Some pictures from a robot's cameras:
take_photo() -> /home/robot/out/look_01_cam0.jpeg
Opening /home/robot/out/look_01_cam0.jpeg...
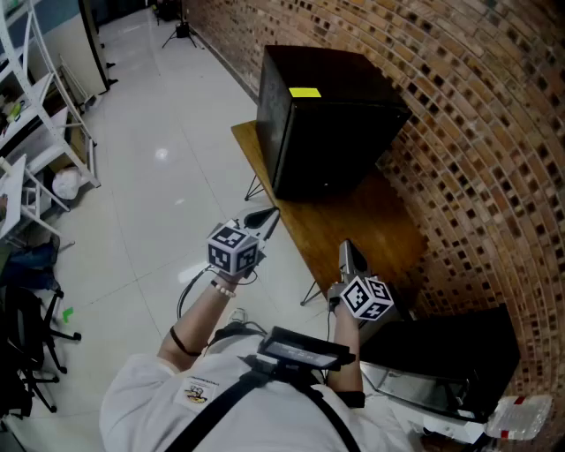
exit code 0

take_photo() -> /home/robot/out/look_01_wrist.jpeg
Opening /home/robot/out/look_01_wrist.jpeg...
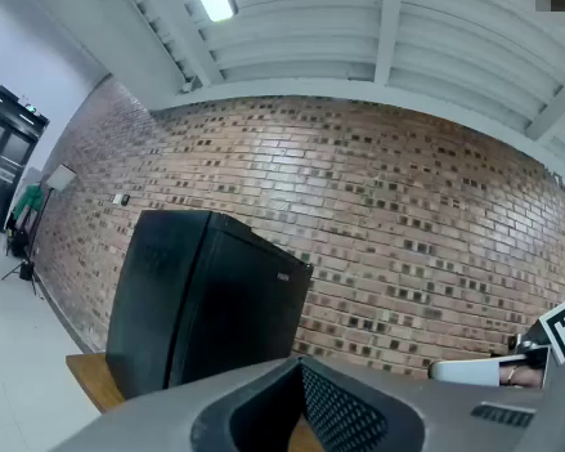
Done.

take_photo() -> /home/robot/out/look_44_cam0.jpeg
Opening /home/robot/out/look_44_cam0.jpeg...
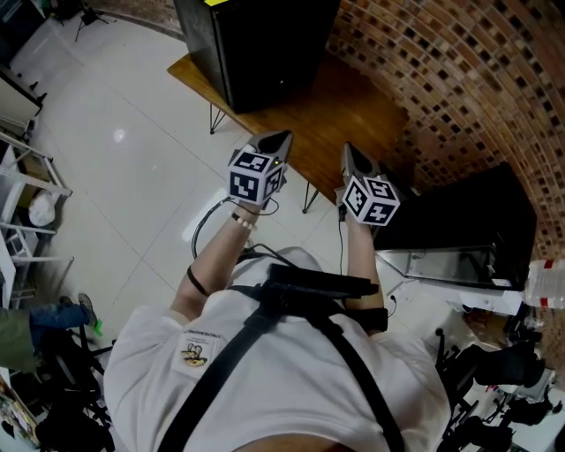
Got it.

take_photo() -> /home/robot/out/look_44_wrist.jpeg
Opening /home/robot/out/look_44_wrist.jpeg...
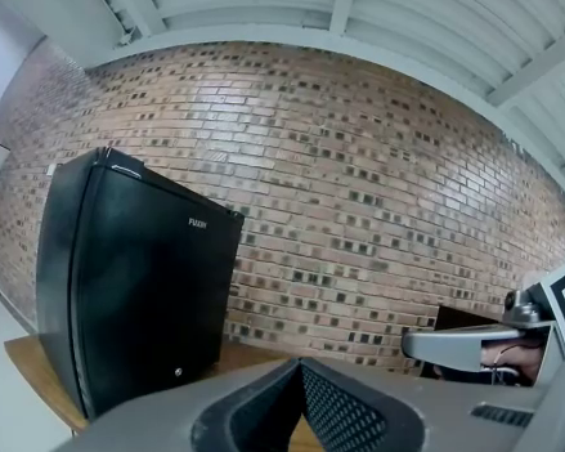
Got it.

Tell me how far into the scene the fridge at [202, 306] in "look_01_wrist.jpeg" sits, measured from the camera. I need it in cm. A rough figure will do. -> 28 centimetres.
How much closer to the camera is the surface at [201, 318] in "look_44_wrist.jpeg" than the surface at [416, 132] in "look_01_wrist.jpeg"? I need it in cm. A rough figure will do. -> 63 centimetres.
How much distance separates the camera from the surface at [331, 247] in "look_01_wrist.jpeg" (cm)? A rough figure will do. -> 95 centimetres.
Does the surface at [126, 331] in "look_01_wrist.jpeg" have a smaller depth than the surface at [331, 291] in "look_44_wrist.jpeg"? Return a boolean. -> True
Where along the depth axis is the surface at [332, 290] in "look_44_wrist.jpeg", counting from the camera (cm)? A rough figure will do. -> 85 centimetres.
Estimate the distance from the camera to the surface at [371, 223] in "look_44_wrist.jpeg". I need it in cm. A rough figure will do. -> 89 centimetres.
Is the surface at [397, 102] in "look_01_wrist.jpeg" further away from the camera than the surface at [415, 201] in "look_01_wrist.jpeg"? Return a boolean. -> True
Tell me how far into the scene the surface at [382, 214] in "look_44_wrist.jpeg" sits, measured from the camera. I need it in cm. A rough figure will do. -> 90 centimetres.
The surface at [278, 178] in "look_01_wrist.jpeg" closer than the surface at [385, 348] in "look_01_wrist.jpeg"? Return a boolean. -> False
